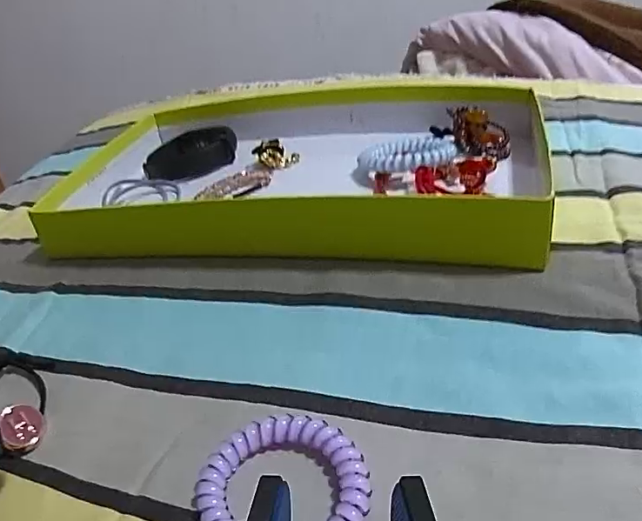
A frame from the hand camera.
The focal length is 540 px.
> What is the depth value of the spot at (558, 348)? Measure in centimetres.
17.4 cm.
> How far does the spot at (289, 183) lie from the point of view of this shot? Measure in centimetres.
Estimated at 30.9 cm.
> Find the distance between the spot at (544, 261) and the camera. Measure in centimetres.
20.6 cm or so.
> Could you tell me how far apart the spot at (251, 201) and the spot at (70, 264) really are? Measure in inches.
approx 5.2 in
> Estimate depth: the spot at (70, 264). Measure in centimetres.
About 28.7 cm from the camera.
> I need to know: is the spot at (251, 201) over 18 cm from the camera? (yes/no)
yes
